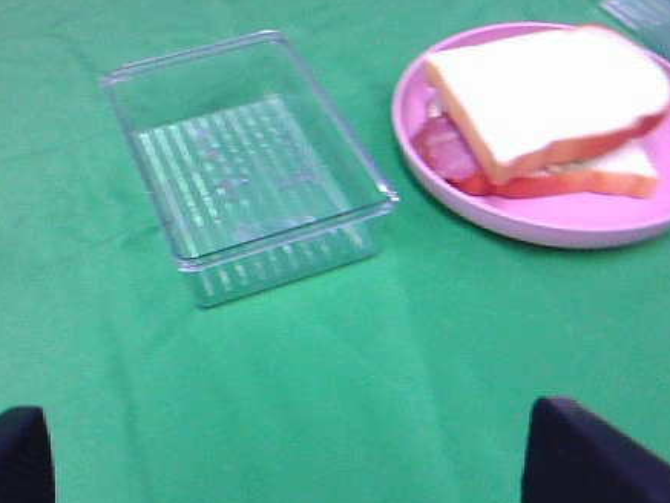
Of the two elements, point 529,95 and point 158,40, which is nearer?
point 529,95

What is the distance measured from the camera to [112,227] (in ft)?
1.586

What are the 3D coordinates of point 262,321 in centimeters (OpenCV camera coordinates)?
(-4.2, 4.1, 43.7)

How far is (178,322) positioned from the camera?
435mm

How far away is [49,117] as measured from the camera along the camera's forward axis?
555 millimetres

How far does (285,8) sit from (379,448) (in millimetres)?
413

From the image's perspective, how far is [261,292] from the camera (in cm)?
45.1

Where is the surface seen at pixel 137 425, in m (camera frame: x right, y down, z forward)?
(-0.104, 0.092, 0.392)

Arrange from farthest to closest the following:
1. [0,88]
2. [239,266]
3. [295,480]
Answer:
[0,88] → [239,266] → [295,480]

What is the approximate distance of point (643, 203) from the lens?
0.497 m

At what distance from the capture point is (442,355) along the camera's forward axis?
42.5 cm

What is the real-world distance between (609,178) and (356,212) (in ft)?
0.570

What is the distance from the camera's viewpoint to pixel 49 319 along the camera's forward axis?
435 millimetres

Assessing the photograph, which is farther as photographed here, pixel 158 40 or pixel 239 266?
pixel 158 40

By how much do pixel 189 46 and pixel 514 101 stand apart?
0.900 ft

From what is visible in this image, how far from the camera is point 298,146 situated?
1.757 ft

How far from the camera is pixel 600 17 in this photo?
643 mm

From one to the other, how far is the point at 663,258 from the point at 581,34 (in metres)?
0.166

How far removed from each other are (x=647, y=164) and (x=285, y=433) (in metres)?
0.286

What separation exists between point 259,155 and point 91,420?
8.69 inches

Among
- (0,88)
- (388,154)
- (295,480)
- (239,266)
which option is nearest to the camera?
(295,480)

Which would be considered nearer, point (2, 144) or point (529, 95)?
point (529, 95)

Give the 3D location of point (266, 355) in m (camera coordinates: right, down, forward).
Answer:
(-0.039, 0.058, 0.422)
